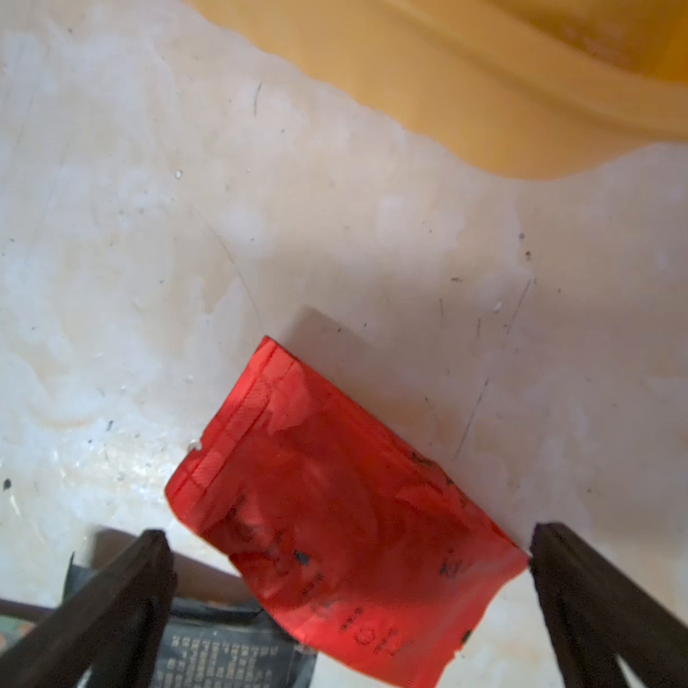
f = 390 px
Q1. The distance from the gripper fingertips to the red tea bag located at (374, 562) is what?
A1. I'd put it at 0.011 m.

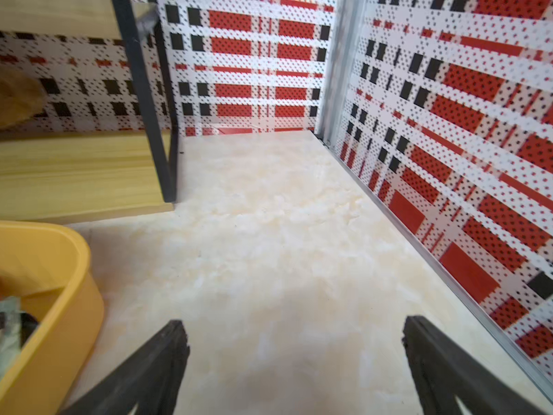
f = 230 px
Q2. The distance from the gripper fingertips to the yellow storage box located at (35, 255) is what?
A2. I'd put it at 0.230 m.

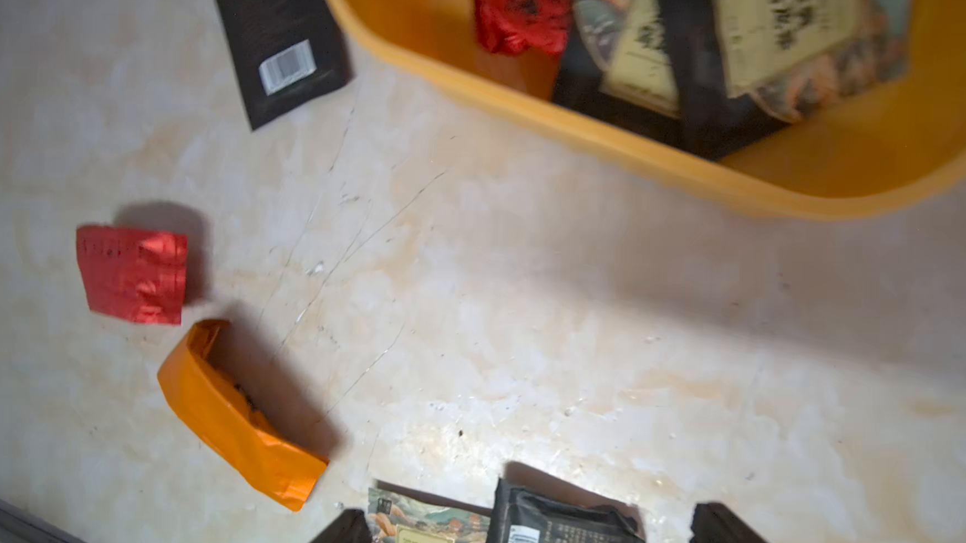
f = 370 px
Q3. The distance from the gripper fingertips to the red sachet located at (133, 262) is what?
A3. I'd put it at 0.299 m.

